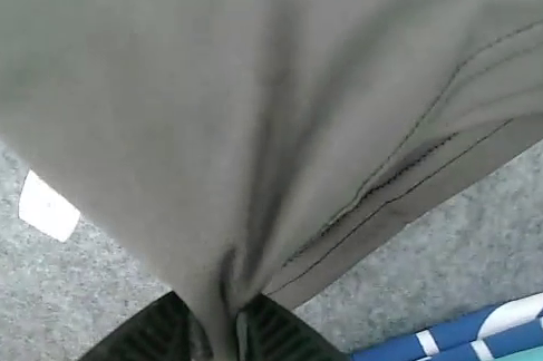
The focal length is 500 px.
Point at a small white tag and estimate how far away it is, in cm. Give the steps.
Position in the image: (42, 208)
Edge pixels: (23, 191), (72, 233)
Size in the image = √((72 - 23)² + (233 - 191)²) = 65 px
True size ≈ 2.2 cm
Depth = focal length · true size / size in the image = 500 · 2.2 / 65 = 16.9 cm
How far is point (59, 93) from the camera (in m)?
0.153
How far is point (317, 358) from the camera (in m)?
0.102
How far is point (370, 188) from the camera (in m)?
0.159
